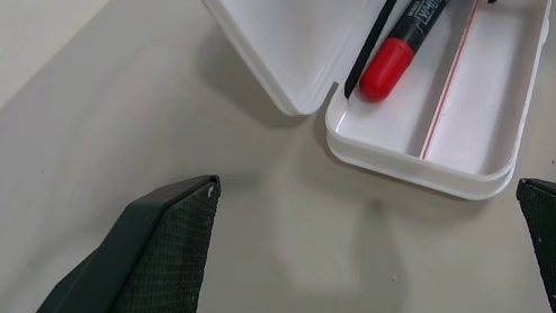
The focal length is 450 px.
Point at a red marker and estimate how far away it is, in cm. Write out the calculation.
Location: (393, 59)
Edge pixels: (403, 14), (429, 32)
Size in the image = sqrt((429 - 403)^2 + (32 - 14)^2) = 32 px
Real size: about 1.7 cm
Depth = focal length * real size / size in the image = 450 * 1.7 / 32 = 23.9 cm
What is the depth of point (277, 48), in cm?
19.0
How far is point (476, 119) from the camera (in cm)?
21.6
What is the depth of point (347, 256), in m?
0.185
